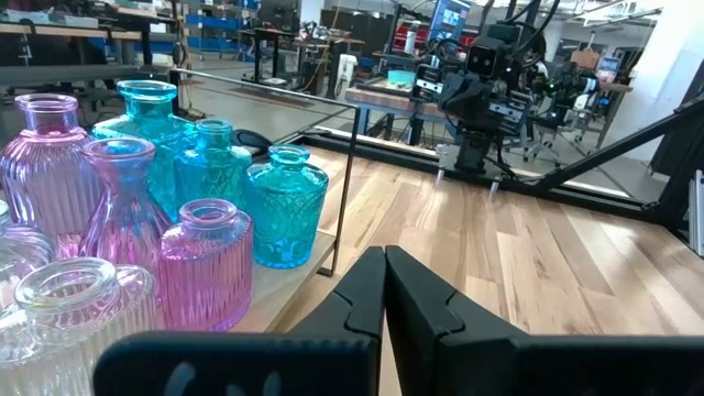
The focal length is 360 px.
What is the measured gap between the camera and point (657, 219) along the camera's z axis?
64.8 cm

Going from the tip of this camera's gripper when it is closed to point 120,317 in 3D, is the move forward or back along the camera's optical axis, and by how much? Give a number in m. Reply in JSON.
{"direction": "forward", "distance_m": 0.052}

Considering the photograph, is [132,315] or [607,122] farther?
[607,122]

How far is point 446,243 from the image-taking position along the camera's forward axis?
0.481m

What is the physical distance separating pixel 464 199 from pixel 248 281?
0.476m

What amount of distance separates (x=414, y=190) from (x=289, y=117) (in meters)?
3.968

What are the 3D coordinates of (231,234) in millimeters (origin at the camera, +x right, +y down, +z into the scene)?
(-75, 21, 218)

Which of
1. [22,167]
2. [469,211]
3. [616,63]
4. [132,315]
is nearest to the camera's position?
[132,315]

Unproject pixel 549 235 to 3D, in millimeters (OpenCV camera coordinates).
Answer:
(301, 54, 546)

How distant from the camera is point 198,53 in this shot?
509.8 cm

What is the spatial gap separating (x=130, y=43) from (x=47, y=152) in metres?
4.205

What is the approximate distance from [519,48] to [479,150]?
0.657 feet

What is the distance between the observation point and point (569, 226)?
59.2cm

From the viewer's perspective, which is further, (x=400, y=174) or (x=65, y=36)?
(x=65, y=36)

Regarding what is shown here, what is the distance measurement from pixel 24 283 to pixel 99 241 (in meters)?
0.077

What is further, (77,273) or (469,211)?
(469,211)

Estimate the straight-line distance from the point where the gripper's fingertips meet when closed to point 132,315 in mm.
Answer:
132

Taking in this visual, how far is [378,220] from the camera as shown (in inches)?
20.33

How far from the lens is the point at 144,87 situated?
11.33 inches

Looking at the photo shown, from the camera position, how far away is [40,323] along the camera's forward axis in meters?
0.134

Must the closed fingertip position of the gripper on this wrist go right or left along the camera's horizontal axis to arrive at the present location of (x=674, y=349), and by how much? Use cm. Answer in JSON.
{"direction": "right", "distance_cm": 2.2}

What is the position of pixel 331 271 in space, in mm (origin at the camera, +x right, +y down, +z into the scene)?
(-24, 75, 385)

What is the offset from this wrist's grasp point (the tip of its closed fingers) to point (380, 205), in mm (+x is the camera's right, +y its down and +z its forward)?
(30, -13, 455)

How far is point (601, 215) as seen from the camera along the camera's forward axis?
0.660 m

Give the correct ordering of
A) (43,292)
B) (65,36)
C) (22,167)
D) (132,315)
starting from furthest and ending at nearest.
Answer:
(65,36)
(22,167)
(132,315)
(43,292)

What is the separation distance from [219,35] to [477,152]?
214.32 inches

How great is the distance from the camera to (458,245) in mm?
482
